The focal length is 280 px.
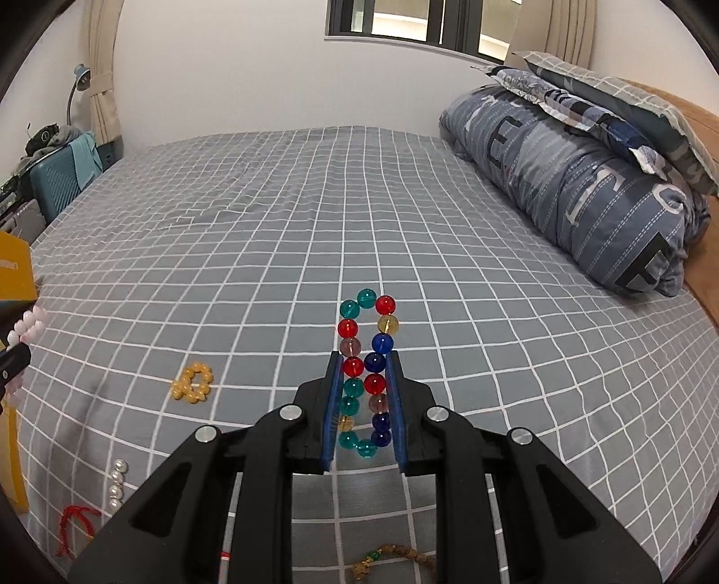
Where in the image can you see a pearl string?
(117,483)

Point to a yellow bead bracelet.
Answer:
(192, 382)

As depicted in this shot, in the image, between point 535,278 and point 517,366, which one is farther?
point 535,278

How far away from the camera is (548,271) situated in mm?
406

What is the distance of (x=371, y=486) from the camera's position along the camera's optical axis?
0.520 ft

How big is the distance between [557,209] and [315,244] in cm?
47.0

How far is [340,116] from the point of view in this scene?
0.868 m

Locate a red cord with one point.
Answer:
(66, 521)

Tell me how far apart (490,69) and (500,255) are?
0.678 meters

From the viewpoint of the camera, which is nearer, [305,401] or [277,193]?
[305,401]

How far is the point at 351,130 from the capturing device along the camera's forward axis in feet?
2.828

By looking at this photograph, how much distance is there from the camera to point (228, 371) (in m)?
0.219

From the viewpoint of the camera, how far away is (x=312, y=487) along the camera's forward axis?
0.504 feet

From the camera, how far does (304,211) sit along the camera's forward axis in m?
0.499

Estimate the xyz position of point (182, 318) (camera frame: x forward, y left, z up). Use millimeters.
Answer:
(261, 208, -28)

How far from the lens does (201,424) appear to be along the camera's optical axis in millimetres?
174

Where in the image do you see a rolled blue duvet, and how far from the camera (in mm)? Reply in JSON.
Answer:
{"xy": [574, 188], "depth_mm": 382}

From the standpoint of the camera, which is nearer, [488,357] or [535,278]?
[488,357]

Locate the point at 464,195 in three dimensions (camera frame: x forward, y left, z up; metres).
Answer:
(0.638, -0.243, 0.246)

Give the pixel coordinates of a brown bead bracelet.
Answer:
(400, 550)

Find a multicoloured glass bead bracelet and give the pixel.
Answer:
(366,346)

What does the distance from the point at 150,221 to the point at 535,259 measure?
0.778 meters

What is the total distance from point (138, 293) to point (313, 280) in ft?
0.831
